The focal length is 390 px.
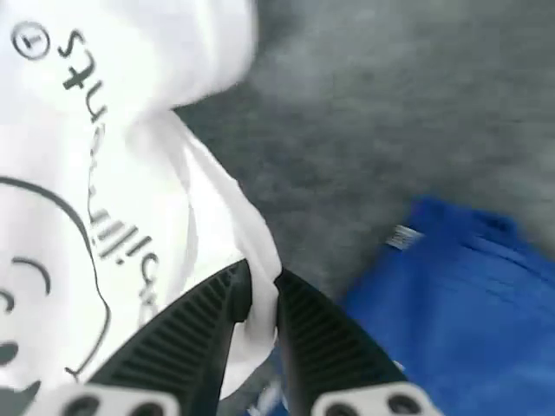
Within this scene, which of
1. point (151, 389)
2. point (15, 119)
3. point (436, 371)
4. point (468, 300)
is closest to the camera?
point (151, 389)

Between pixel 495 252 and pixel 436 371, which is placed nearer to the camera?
pixel 495 252

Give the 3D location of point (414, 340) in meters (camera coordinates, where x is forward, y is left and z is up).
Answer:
(0.181, -0.059, -0.061)

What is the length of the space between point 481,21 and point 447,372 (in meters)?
0.16

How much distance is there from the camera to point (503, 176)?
179 millimetres

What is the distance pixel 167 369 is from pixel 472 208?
0.503ft

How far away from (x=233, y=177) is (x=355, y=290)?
0.251ft

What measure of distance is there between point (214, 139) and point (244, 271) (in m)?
0.07

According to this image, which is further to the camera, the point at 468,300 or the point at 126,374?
the point at 468,300

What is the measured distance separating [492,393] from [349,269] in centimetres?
9.2

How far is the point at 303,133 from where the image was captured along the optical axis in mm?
166

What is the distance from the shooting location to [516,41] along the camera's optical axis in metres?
0.16

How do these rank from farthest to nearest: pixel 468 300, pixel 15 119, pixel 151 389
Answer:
pixel 468 300
pixel 15 119
pixel 151 389

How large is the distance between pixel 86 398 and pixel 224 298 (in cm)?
4.5

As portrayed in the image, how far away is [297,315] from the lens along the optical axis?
10.8 centimetres

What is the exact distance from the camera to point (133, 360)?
0.278ft

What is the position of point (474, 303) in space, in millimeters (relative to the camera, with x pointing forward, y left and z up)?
(170, -81, -41)

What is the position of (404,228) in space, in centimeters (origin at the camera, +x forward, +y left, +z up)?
(17.2, -5.2, -0.9)

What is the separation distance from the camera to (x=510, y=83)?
164mm

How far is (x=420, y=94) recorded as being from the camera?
16.3 centimetres

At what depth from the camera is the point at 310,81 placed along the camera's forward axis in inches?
6.26

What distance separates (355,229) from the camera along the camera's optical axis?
0.18 m

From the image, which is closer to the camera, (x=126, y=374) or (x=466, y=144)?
(x=126, y=374)
